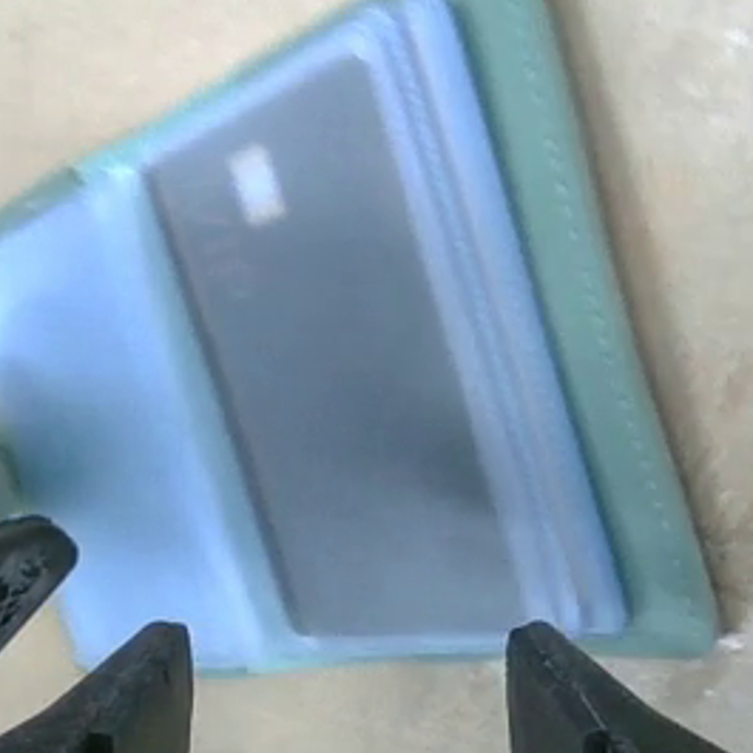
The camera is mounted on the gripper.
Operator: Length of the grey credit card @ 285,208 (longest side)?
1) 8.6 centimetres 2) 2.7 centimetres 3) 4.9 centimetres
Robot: 1
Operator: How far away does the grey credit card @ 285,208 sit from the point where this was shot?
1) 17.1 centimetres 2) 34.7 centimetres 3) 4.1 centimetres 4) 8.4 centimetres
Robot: 1
